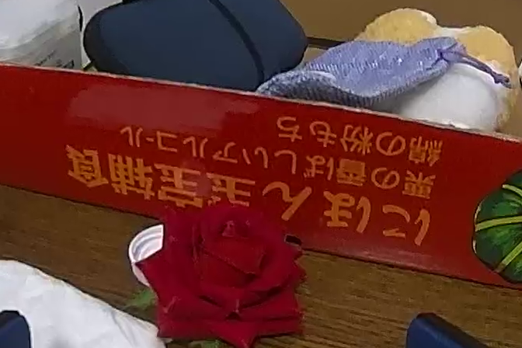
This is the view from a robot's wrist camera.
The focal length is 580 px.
<question>For this image, determine the depth of the red rose. (in centimetres) Leave out the unit.</question>
<answer>18.8</answer>
<question>Jaw opening for the red rose? (in centimetres) Leave out the unit.</question>
<answer>5.2</answer>
<question>Give me the range from the camera to the box at column 367, row 185. (in centimetres) Leave out the unit.</question>
<answer>20.9</answer>
